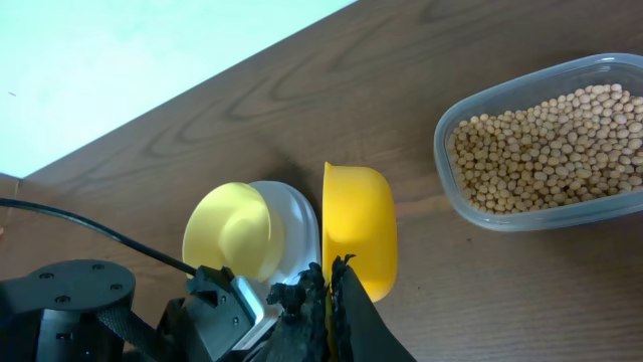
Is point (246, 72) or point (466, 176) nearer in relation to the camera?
point (466, 176)

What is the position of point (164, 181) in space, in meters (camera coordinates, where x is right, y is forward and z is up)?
(-0.267, 0.562, -0.004)

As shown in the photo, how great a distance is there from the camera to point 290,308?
0.229 feet

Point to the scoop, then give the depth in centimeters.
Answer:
[359, 226], 10.8 centimeters

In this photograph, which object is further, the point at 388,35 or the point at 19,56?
the point at 19,56

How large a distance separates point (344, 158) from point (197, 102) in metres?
0.339

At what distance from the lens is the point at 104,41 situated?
51.0 cm

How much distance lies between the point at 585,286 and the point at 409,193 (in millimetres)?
164

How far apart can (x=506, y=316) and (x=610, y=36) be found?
0.285 metres

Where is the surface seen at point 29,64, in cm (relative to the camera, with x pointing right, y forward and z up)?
(-48.0, 53.7, 19.0)

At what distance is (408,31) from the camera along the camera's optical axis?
42.9 cm

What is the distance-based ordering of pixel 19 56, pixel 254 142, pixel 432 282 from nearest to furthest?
1. pixel 432 282
2. pixel 254 142
3. pixel 19 56

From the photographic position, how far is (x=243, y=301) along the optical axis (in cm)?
24.4

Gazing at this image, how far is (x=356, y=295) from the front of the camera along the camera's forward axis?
0.073 meters

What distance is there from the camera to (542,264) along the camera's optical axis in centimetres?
27.5

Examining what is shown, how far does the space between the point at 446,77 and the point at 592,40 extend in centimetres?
13.6

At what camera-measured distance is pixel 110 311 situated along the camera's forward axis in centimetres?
18.4

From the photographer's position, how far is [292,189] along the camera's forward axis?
0.394 m
